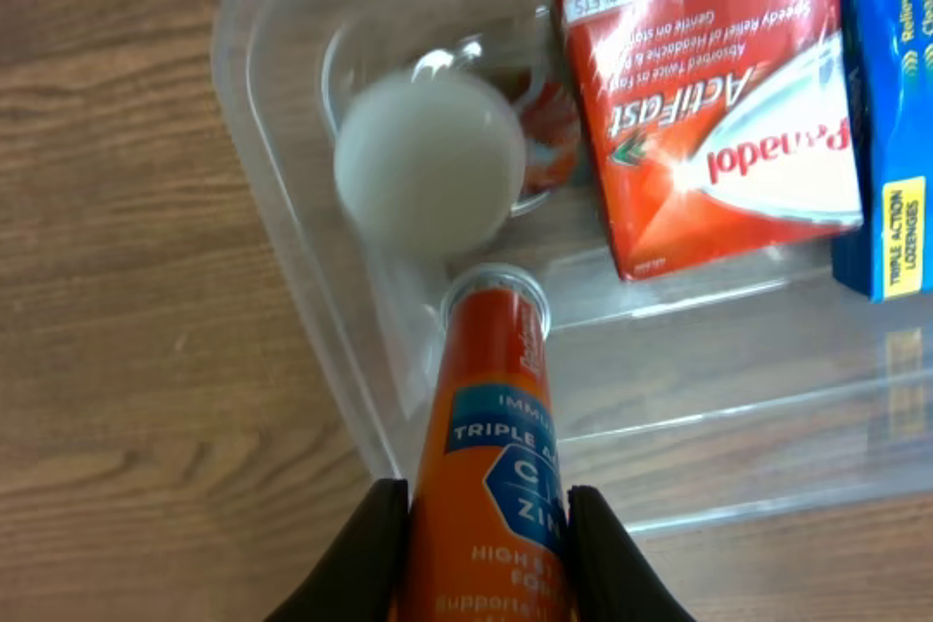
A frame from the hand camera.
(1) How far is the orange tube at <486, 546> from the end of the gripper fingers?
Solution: 2.2 cm.
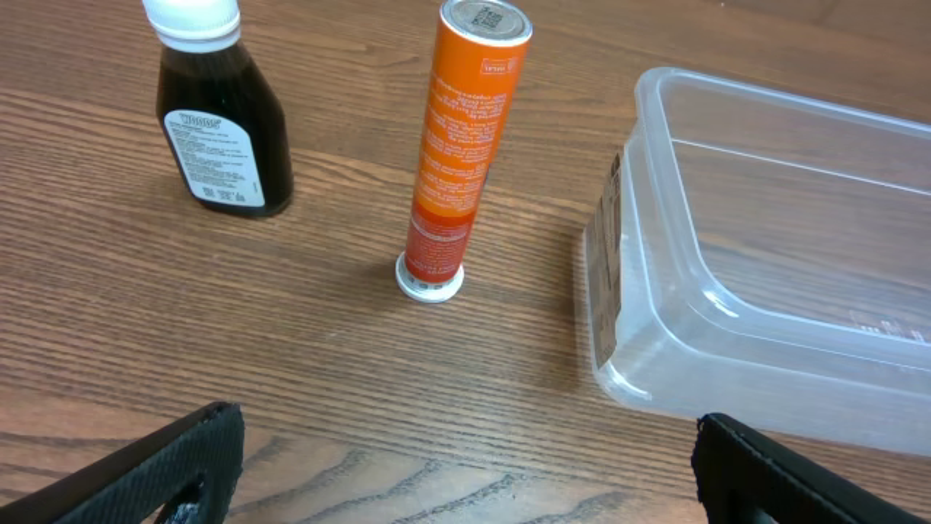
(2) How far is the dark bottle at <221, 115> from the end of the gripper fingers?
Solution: 16.6 cm.
